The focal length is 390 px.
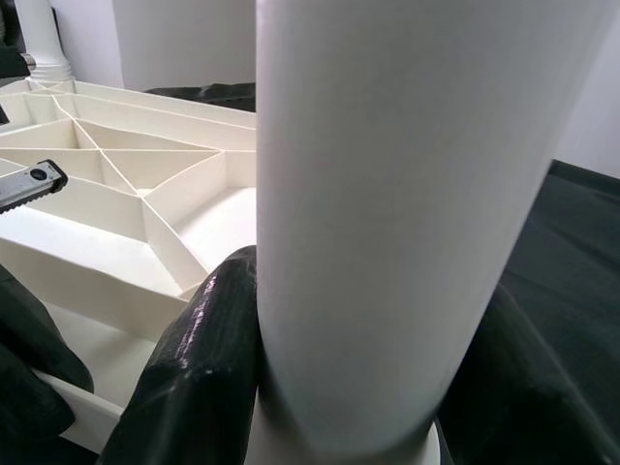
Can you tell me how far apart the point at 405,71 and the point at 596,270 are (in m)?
0.320

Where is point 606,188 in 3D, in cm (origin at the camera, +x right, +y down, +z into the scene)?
(32.4, -4.3, 42.2)

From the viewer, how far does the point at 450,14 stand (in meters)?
0.041

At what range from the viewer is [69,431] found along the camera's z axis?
0.138 metres

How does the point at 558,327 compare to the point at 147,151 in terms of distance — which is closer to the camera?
the point at 558,327

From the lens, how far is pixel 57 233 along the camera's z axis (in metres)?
0.255

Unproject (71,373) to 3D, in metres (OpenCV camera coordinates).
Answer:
(-0.083, 0.051, 0.136)

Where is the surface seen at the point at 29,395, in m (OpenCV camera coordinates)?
(-0.090, 0.054, 0.126)

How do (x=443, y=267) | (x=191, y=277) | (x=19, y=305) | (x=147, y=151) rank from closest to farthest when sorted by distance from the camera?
(x=443, y=267)
(x=19, y=305)
(x=191, y=277)
(x=147, y=151)

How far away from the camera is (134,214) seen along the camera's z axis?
0.255 metres

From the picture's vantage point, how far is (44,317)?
137 millimetres

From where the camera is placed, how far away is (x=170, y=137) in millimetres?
423

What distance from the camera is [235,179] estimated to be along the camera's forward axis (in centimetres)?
36.4

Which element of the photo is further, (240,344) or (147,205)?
(147,205)

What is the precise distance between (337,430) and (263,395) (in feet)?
0.046

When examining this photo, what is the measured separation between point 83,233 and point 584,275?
35.1 cm

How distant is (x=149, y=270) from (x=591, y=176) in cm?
47.5

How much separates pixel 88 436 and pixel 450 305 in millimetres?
139

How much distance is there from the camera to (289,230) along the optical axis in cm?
5.2

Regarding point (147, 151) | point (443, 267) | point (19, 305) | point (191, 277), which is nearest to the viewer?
point (443, 267)

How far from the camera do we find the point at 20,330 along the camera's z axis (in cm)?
12.9

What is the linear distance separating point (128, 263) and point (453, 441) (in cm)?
22.3

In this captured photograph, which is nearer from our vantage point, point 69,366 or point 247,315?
point 247,315
